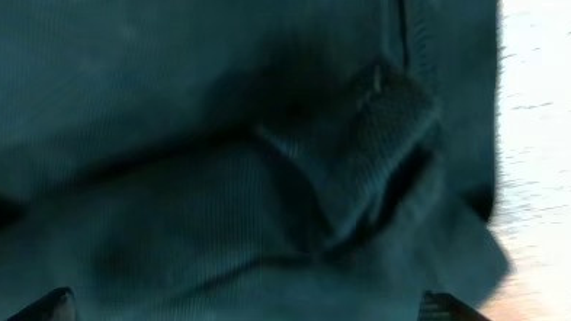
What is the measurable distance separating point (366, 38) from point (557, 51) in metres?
0.047

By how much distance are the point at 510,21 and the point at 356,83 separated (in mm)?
38

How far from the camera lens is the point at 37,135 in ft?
0.369

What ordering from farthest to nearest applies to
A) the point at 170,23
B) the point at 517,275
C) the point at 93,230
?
the point at 517,275, the point at 93,230, the point at 170,23

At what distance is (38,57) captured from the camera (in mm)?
102

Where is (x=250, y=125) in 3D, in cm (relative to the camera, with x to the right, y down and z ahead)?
(-0.9, -0.9, 12.0)

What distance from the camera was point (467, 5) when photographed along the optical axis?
0.106 metres

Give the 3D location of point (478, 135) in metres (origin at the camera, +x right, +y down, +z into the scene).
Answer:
(0.051, -0.007, 0.128)

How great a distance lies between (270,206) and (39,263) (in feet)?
0.215

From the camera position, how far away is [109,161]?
0.121m

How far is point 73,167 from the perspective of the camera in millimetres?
120

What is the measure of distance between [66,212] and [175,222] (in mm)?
29

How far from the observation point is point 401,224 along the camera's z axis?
0.433 feet

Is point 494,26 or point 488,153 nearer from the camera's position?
point 494,26

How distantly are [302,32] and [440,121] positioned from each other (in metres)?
0.043

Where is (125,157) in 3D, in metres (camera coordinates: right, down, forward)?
(-0.042, -0.001, 0.121)

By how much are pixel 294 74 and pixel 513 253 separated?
0.100 metres

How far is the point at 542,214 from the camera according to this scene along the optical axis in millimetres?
150

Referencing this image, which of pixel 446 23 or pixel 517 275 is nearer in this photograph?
pixel 446 23

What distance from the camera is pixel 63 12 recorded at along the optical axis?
9.7 centimetres

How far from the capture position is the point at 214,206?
125mm

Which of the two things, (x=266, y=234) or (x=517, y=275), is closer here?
(x=266, y=234)

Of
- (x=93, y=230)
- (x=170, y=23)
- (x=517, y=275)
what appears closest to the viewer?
(x=170, y=23)
